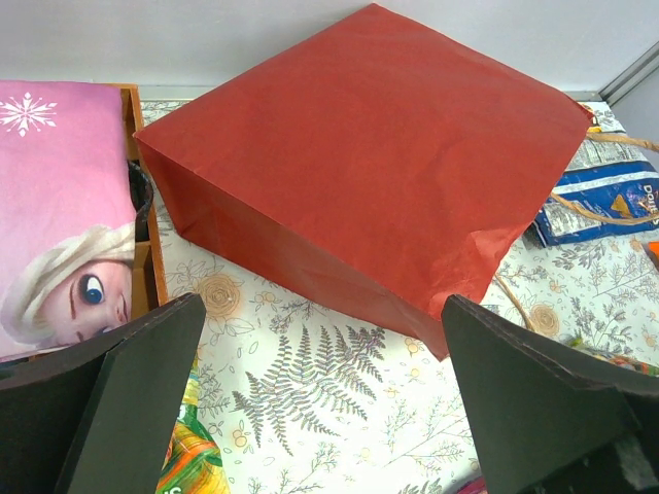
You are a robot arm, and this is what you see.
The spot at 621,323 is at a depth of 493 millimeters.
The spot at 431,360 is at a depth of 397 millimeters.
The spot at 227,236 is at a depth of 304 millimeters.
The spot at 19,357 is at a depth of 247 millimeters.
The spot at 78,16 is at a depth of 363 millimeters.
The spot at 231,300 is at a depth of 366 millimeters.
